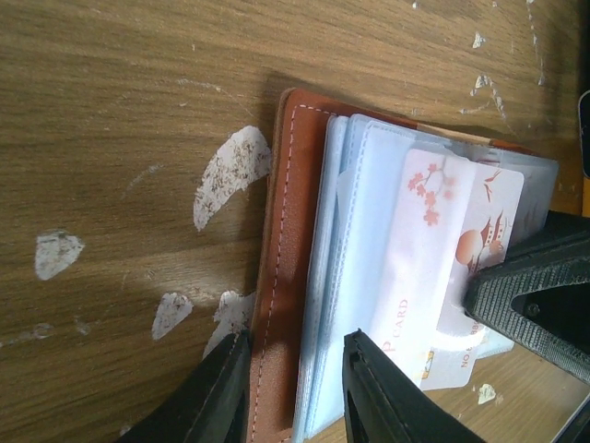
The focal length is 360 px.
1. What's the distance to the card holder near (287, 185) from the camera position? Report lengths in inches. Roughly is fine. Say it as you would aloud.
Four inches.
